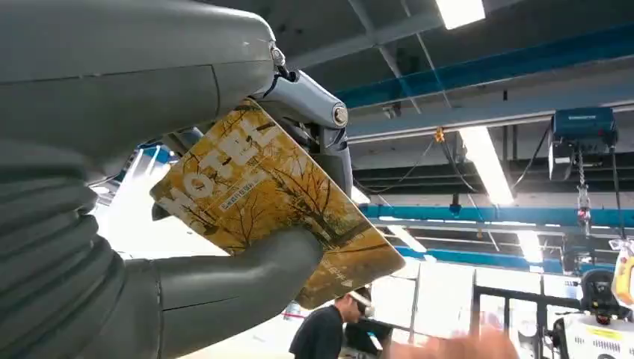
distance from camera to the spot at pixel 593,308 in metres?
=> about 1.34 m
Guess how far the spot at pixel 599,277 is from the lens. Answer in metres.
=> about 1.39 m
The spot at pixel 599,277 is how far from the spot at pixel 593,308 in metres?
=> about 0.15 m
